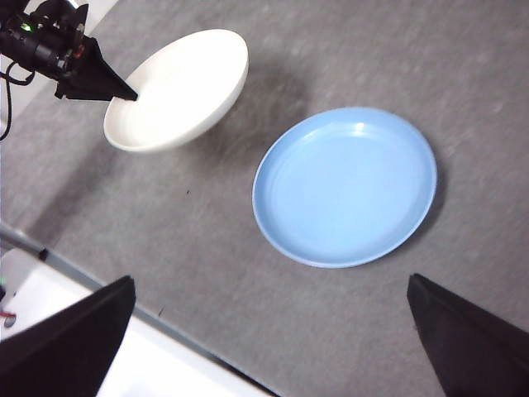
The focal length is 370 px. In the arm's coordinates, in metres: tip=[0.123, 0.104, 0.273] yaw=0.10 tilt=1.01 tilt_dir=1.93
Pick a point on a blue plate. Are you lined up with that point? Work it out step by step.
Blue plate: at (345, 186)
Where the gripper would land if lowered vertically: (381, 386)
Error right in the picture ≈ -0.006 m
Error up in the picture ≈ 0.201 m
Picture right, in the arm's axes = (cos(yaw), sin(yaw)) = (cos(0.10), sin(0.10)) = (0.995, 0.100)
Picture up, in the arm's axes = (-sin(yaw), cos(yaw)) = (-0.100, 0.995)
Move = error right × picture right + error up × picture up = -0.006 × (0.995, 0.100) + 0.201 × (-0.100, 0.995) = (-0.026, 0.199) m
New position = tip + move = (0.123, 0.104) + (-0.026, 0.199) = (0.097, 0.303) m
Length of the move = √((-0.026)² + 0.199²) = 0.201 m
Lined up (within 0.02 m)? 0.201 ≥ 0.02, so no
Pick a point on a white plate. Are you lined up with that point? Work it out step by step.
White plate: at (178, 88)
Where the gripper would land if lowered vertically: (381, 386)
Error right in the picture ≈ -0.186 m
Error up in the picture ≈ 0.336 m
Picture right, in the arm's axes = (cos(yaw), sin(yaw)) = (cos(0.10), sin(0.10)) = (0.995, 0.100)
Picture up, in the arm's axes = (-sin(yaw), cos(yaw)) = (-0.100, 0.995)
Move = error right × picture right + error up × picture up = -0.186 × (0.995, 0.100) + 0.336 × (-0.100, 0.995) = (-0.219, 0.316) m
New position = tip + move = (0.123, 0.104) + (-0.219, 0.316) = (-0.096, 0.420) m
Length of the move = √((-0.219)² + 0.316²) = 0.384 m
Lined up (within 0.02 m)? 0.384 ≥ 0.02, so no
